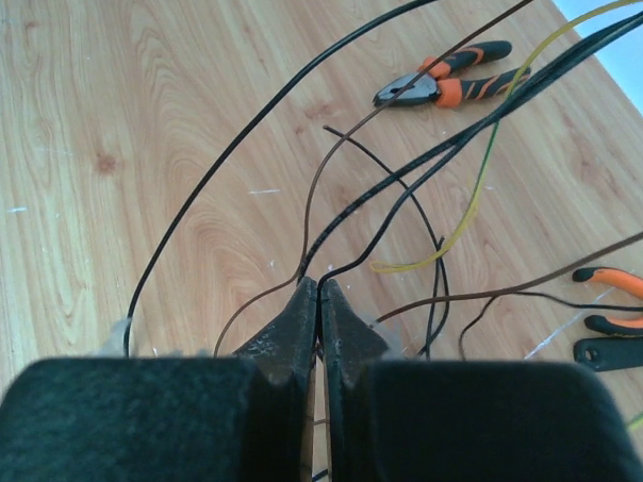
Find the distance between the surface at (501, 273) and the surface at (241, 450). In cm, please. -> 33.0 centimeters
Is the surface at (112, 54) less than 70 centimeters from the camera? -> Yes
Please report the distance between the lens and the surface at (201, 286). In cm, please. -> 25.3 centimeters
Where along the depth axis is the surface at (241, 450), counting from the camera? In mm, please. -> 32 millimeters
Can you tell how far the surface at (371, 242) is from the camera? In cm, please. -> 30.3 centimeters
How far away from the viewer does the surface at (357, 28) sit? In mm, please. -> 407 millimeters
